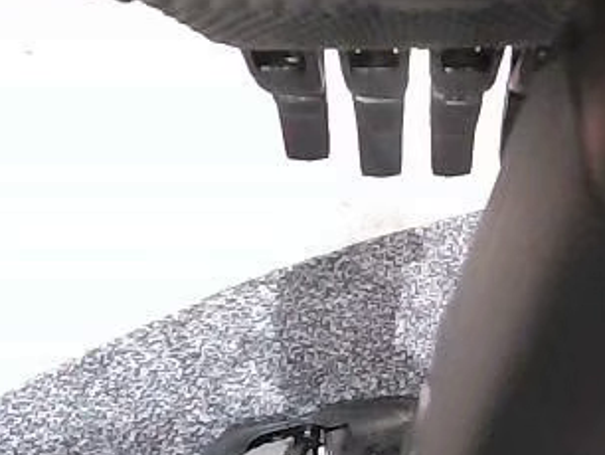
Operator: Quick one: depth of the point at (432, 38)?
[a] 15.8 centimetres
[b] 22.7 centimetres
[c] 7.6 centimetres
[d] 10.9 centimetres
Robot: c
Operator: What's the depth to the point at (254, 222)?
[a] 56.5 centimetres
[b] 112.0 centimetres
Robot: a
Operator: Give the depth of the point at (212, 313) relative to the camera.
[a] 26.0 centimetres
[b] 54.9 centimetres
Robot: b
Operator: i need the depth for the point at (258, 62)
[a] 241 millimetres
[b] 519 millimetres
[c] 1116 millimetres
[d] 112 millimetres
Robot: d
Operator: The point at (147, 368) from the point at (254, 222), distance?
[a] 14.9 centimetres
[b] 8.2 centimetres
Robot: a
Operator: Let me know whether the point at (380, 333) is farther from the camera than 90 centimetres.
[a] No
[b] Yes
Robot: a
